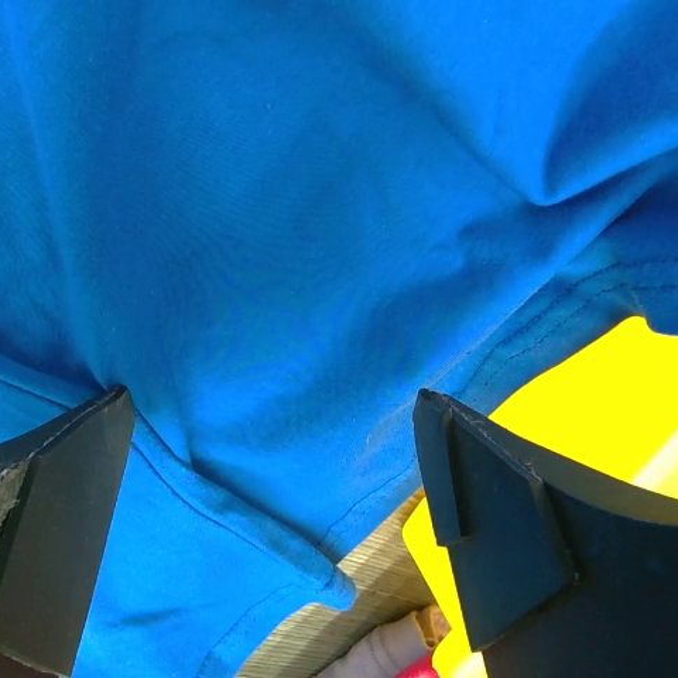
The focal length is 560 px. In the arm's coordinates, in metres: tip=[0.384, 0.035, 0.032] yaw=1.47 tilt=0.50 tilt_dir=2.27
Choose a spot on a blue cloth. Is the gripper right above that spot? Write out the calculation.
Blue cloth: pixel (277, 218)
Spot straight below the gripper: (252, 374)
Offset right in the image ≈ 0.008 m
Offset up in the image ≈ 0.046 m
Image right, in the arm's axes = (cos(yaw), sin(yaw)) = (cos(1.47), sin(1.47)) = (0.101, 0.995)
Image up, in the arm's axes = (-sin(yaw), cos(yaw)) = (-0.995, 0.101)
Move = offset right * image right + offset up * image up = 0.008 * (0.101, 0.995) + 0.046 * (-0.995, 0.101) = (-0.045, 0.013) m
Target = tip + move = (0.384, 0.035) + (-0.045, 0.013) = (0.339, 0.048) m
Length of the move = sqrt((-0.045)^2 + 0.013^2) = 0.047 m
Lined up (within 0.02 m)? 0.047 >= 0.02, so no
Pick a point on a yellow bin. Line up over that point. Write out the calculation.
Yellow bin: pixel (654, 391)
Spot straight below the gripper: (252, 374)
Offset right in the image ≈ 0.102 m
Offset up in the image ≈ 0.002 m
Image right, in the arm's axes = (cos(yaw), sin(yaw)) = (cos(1.47), sin(1.47)) = (0.101, 0.995)
Image up, in the arm's axes = (-sin(yaw), cos(yaw)) = (-0.995, 0.101)
Move = offset right * image right + offset up * image up = 0.102 * (0.101, 0.995) + 0.002 * (-0.995, 0.101) = (0.008, 0.102) m
Target = tip + move = (0.384, 0.035) + (0.008, 0.102) = (0.392, 0.137) m
Length of the move = sqrt(0.008^2 + 0.102^2) = 0.102 m
Lined up before the move (within 0.02 m)? 0.102 >= 0.02, so no
